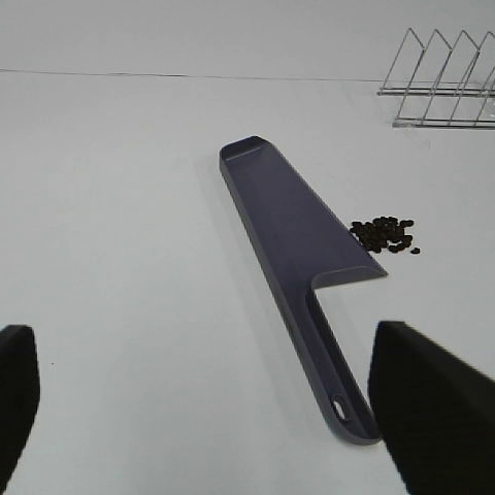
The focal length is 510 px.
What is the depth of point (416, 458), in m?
0.101
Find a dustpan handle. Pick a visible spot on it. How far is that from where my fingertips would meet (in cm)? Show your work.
Where the fingertips would meet: pixel (203, 358), depth: about 12.1 cm
Dustpan handle: pixel (333, 388), depth: about 38.0 cm
Ahead = object depth - fingertip depth = 38.0 - 12.1 = 25.9 cm
Right of the fingertips: about 9.7 cm
Down from the fingertips: about 9.0 cm
Distance = sqrt(ahead^2 + right^2 + down^2) = sqrt(25.9^2 + 9.7^2 + 9.0^2) = 29.1 cm
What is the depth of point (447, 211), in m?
0.521
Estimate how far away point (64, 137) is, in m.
0.557
